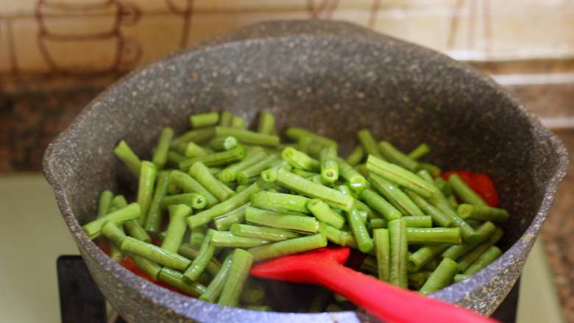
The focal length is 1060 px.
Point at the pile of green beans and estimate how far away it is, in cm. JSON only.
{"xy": [288, 211], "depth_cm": 53.8}
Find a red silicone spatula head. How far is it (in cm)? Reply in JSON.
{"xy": [299, 264], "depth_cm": 52.6}
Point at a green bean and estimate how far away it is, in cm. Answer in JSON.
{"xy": [288, 247], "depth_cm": 53.1}
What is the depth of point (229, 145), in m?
0.602
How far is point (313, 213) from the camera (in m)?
0.535
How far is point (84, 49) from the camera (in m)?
0.730
